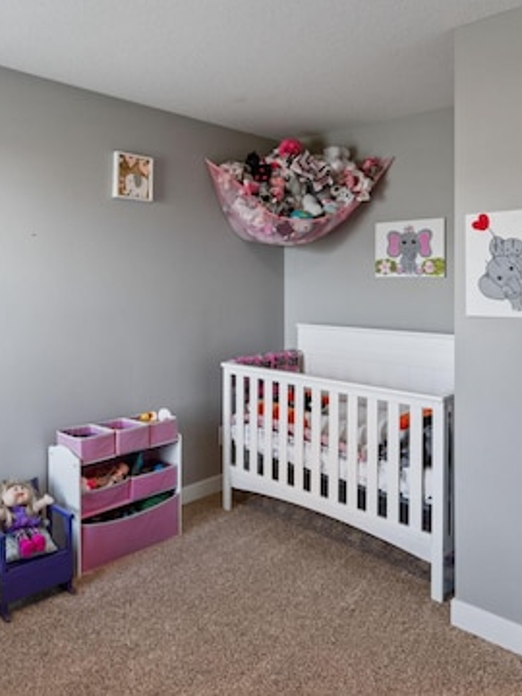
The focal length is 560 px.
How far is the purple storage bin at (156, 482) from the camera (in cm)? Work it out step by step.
Edges: (129, 489), (178, 474)
Physical size ~ 25.8 cm
Size in pixels = sqrt((178 - 129)**2 + (489 - 474)**2) = 51 px
Depth = focal length * physical size / size in pixels = 560 * 25.8 / 51 = 283.3 cm
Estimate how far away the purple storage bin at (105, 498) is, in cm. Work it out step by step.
Edges: (80, 506), (130, 492)
Physical size ~ 24.6 cm
Size in pixels = sqrt((130 - 80)**2 + (506 - 492)**2) = 52 px
Depth = focal length * physical size / size in pixels = 560 * 24.6 / 52 = 264.9 cm
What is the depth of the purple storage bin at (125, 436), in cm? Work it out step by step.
Edges: (105, 426), (148, 426)
Physical size ~ 21.4 cm
Size in pixels = 148 - 105 = 43 px
Depth = focal length * physical size / size in pixels = 560 * 21.4 / 43 = 278.7 cm
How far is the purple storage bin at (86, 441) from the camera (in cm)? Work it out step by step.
Edges: (56, 442), (116, 442)
Physical size ~ 27.8 cm
Size in pixels = 116 - 56 = 60 px
Depth = focal length * physical size / size in pixels = 560 * 27.8 / 60 = 259.5 cm
